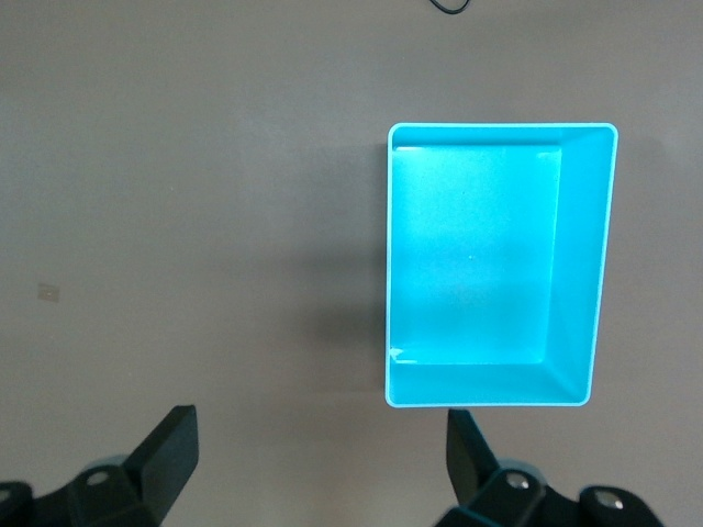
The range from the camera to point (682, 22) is 0.52 m.
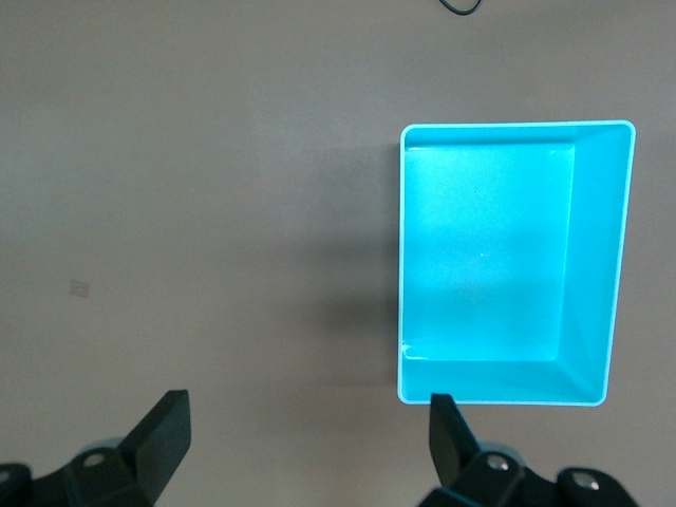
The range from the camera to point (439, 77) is 0.51 m.
